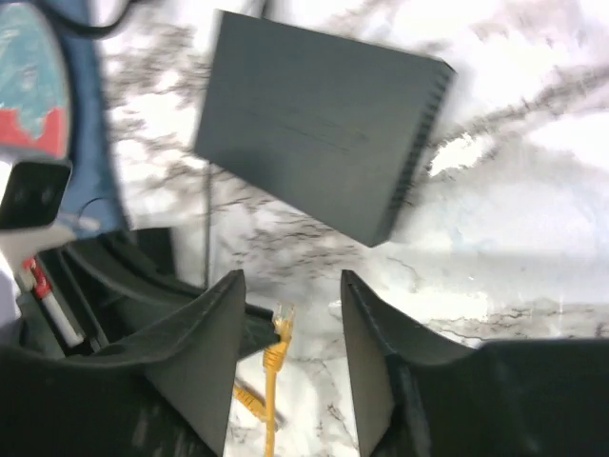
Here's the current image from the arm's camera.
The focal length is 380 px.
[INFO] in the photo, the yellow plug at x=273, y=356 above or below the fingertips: Below
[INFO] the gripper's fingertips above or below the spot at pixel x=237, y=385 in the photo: Above
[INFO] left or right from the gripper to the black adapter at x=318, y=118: Right
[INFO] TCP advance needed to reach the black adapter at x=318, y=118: 10.5 cm
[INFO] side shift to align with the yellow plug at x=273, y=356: Left 1.3 cm
